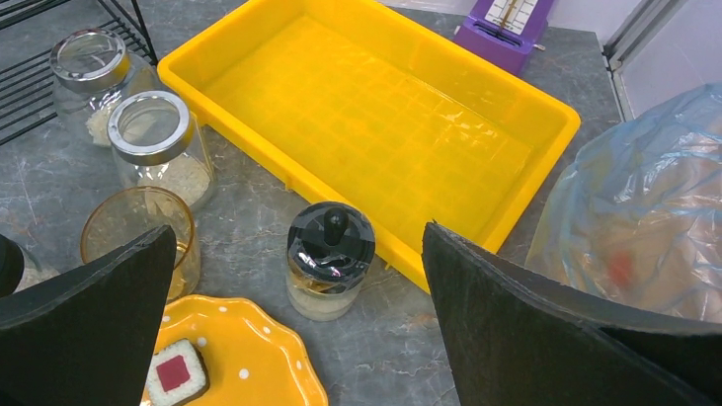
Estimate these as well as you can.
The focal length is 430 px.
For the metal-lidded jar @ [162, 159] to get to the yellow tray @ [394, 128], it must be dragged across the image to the right.
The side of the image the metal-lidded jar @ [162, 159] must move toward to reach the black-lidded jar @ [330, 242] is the right.
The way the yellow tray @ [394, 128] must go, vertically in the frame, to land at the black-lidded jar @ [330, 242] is down.
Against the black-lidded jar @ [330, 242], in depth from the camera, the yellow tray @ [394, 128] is farther.
